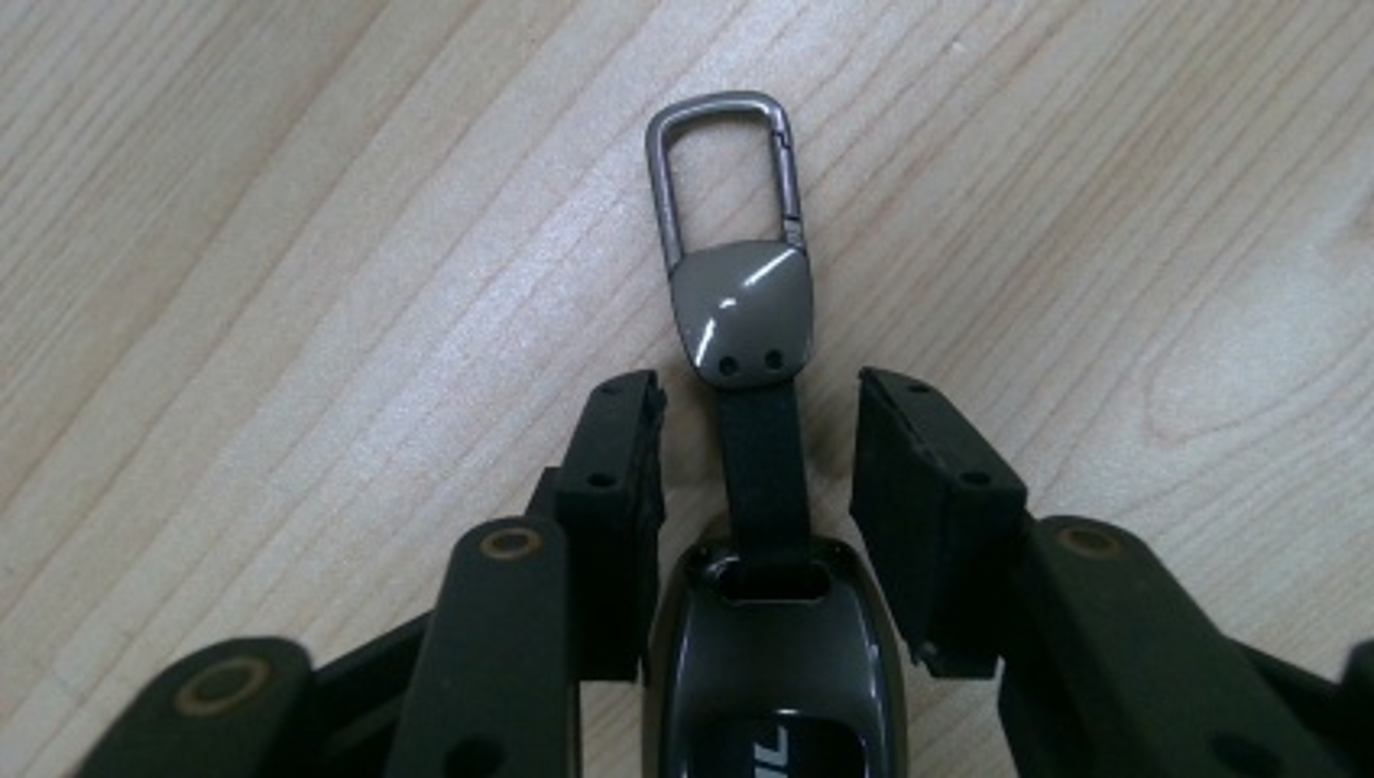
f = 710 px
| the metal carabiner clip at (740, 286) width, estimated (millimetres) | 20 |
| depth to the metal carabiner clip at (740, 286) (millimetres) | 101 |
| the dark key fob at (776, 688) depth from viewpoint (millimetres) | 102 |
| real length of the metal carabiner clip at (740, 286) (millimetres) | 43 |
